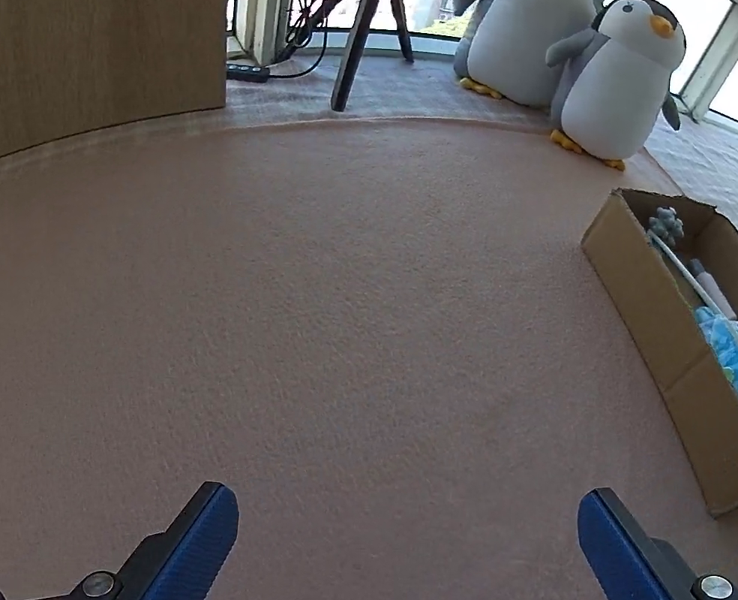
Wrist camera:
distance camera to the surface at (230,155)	37.0cm
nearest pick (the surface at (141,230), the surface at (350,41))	the surface at (141,230)
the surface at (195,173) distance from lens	35.0cm
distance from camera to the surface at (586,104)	44.2cm
